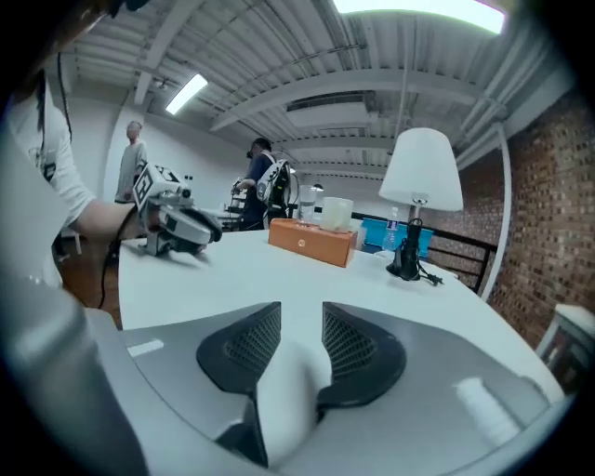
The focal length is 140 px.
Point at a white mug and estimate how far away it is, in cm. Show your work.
Location: (336, 208)
Endpoints: (322, 212), (351, 216)
Size in pixels = sqrt((351 - 322)^2 + (216 - 212)^2) = 29 px
Physical size ≈ 8.0 cm
Distance from the camera = focal length * physical size / size in pixels = 140 * 8.0 / 29 = 38.6 cm
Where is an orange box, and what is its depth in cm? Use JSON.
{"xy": [307, 240], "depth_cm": 36.6}
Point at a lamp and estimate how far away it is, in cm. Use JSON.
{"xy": [422, 174], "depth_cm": 21.7}
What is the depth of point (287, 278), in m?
0.240
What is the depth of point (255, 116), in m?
2.600
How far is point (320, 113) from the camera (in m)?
1.995
